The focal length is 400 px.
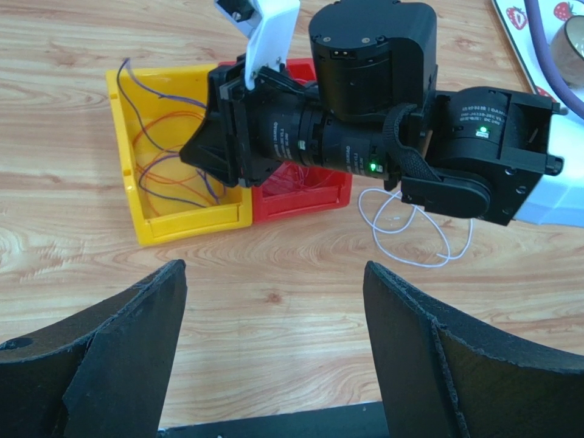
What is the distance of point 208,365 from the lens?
0.387 m

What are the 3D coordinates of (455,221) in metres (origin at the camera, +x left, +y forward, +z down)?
(-0.222, 0.543, 0.004)

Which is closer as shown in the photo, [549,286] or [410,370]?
[410,370]

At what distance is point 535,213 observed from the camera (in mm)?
251

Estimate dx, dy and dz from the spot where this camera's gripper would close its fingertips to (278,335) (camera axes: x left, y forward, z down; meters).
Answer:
(0.008, 0.269, 0.103)

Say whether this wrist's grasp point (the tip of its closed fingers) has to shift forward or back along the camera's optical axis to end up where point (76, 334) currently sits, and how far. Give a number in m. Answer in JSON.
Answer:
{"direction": "back", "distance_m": 0.072}

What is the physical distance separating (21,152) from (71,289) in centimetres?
16.9

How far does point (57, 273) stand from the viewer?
38.3cm

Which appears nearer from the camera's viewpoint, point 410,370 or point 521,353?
point 521,353

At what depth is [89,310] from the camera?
0.093 meters

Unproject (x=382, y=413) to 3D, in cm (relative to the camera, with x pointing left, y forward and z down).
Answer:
(-9.5, 41.4, 20.5)

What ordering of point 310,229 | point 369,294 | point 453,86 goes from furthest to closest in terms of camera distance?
point 453,86 → point 310,229 → point 369,294

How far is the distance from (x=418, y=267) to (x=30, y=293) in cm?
43.1

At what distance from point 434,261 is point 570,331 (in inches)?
8.01

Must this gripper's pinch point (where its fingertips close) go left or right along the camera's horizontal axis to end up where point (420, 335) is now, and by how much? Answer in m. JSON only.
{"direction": "right", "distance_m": 0.036}

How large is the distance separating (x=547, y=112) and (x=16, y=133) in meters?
0.500

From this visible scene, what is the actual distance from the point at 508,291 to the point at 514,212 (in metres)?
0.323

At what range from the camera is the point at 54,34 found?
0.493 meters

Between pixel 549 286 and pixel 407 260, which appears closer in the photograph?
pixel 407 260

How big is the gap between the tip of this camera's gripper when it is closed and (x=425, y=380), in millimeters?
72

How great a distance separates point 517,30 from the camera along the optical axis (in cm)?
76.1

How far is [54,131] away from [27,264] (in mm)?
160

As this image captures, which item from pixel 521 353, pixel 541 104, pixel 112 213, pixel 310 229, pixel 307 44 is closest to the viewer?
pixel 521 353

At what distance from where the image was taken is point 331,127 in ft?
0.891

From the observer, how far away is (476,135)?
23.7cm

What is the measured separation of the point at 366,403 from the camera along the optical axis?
415 mm

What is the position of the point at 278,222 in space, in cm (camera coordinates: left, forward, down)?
(1.6, 47.1, 0.5)
